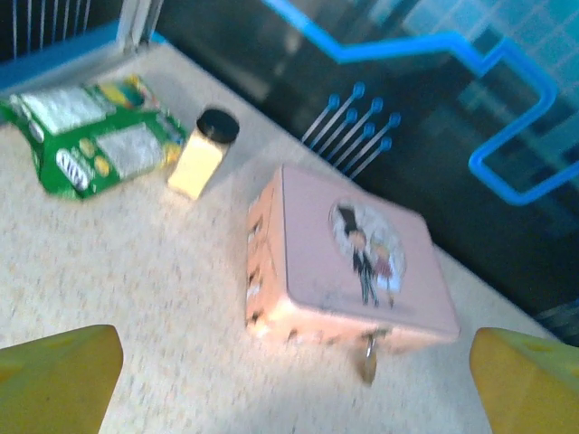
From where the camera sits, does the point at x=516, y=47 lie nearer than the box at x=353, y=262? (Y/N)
N
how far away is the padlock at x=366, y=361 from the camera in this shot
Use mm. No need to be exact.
It's about 395mm away.
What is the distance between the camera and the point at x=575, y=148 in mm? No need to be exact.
That's 506mm.
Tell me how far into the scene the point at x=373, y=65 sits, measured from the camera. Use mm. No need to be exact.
About 513mm from the camera.
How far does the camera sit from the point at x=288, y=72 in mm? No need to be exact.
It's roughly 555mm from the lens.
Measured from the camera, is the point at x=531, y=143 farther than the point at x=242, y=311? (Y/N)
Y
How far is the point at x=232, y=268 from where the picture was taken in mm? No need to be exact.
I'd estimate 396mm.
